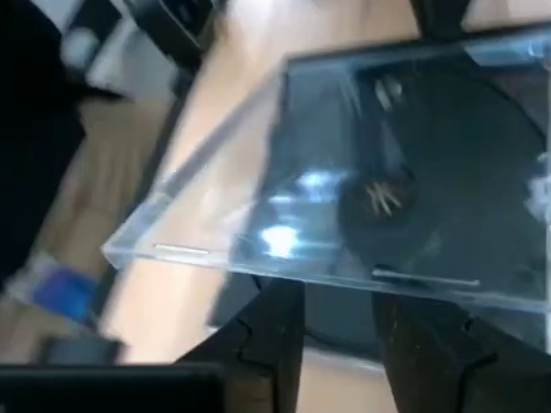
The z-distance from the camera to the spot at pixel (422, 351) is 7 cm.
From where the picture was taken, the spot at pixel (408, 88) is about 18 cm away.
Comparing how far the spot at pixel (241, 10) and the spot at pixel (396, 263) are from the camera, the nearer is the spot at pixel (396, 263).
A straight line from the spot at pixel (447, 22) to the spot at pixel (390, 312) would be 14 cm long.
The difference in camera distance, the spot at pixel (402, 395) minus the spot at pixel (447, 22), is -9 cm.
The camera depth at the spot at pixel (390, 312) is 9 cm.
